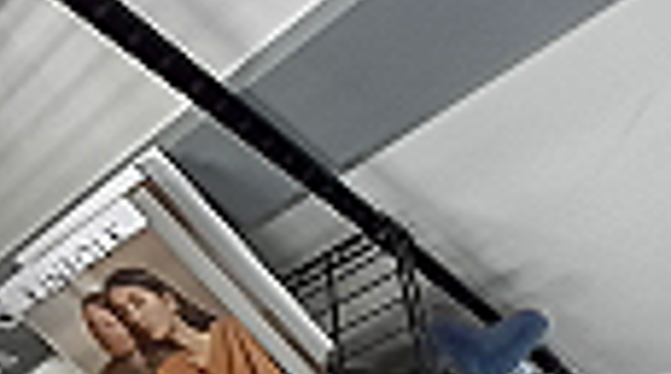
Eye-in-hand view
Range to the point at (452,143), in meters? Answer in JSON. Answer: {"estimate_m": 0.505}
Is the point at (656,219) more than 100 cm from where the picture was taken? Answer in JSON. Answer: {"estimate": false}
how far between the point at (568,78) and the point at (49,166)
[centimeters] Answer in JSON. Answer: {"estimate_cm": 49.2}
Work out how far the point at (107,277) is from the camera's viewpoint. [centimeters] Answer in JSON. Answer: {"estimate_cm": 43.2}
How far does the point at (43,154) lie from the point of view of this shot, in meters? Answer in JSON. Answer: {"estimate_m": 0.488}
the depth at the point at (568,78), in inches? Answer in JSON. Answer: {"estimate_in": 18.3}
